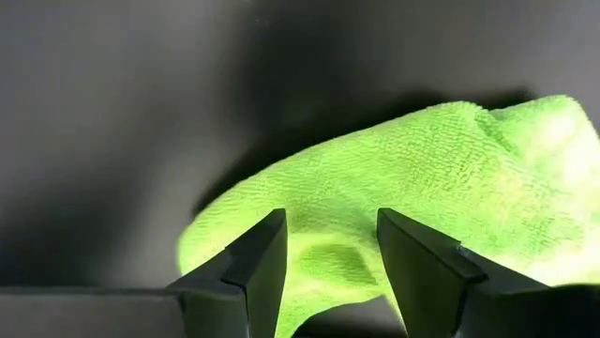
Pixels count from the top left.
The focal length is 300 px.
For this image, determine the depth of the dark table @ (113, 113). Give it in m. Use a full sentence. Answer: The dark table @ (113, 113) lies at roughly 0.129m from the camera.
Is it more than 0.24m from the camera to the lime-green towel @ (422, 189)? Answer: Nope.
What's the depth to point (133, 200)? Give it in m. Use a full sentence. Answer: In camera coordinates, point (133, 200) has a depth of 0.150m.
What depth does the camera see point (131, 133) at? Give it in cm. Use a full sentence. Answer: Measured from the camera, point (131, 133) is 13.4cm away.
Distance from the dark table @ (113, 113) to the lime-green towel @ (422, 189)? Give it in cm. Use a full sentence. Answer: In the real scene, the lime-green towel @ (422, 189) and the dark table @ (113, 113) are separated by 13.2cm, point to point.
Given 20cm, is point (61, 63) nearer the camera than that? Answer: Yep.
